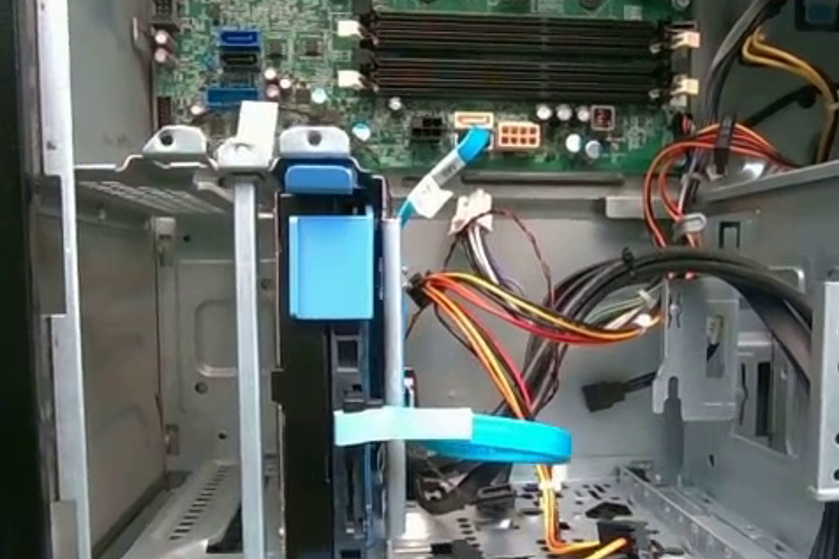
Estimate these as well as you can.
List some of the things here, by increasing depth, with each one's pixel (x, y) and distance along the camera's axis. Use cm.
- black cable: [781, 305], 24.5 cm
- black cable: [464, 492], 27.7 cm
- multicolored wire bundle: [742, 141], 29.1 cm
- black cable: [804, 96], 34.2 cm
- black cable: [598, 395], 34.5 cm

